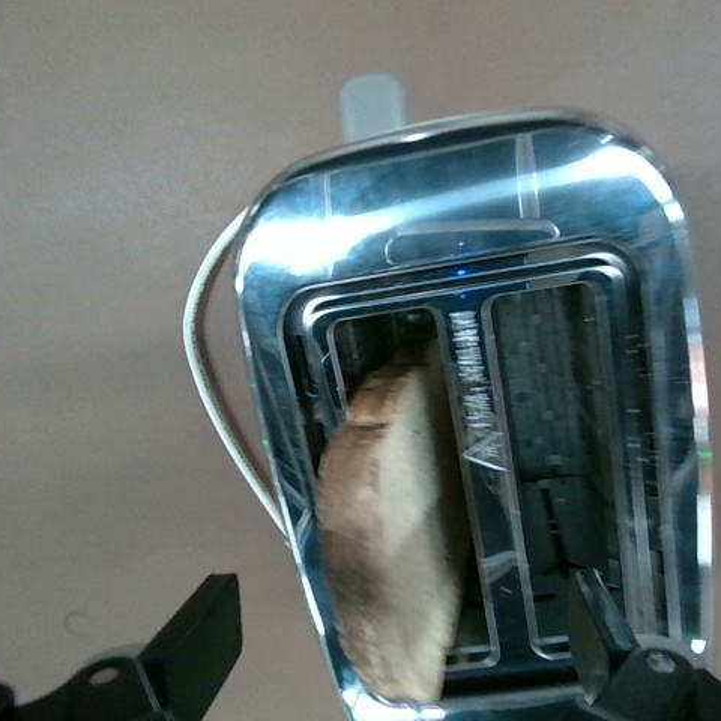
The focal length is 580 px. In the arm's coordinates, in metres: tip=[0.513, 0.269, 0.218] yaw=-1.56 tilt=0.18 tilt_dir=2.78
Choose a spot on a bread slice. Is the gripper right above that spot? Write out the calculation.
Bread slice: pixel (394, 518)
Where the gripper would land: (413, 554)
Gap right in the picture ≈ -0.005 m
Gap up in the picture ≈ 0.014 m
Picture right, in the arm's axes = (cos(yaw), sin(yaw)) = (cos(-1.56), sin(-1.56)) = (0.011, -1.000)
Picture up, in the arm's axes = (-sin(yaw), cos(yaw)) = (1.000, 0.011)
Move = gap right * picture right + gap up * picture up = -0.005 * (0.011, -1.000) + 0.014 * (1.000, 0.011) = (0.014, 0.005) m
New position = tip + move = (0.513, 0.269) + (0.014, 0.005) = (0.527, 0.274) m
Length of the move = sqrt(0.014^2 + 0.005^2) = 0.015 m
Lined up (within 0.02 m)? 0.015 < 0.02, so yes
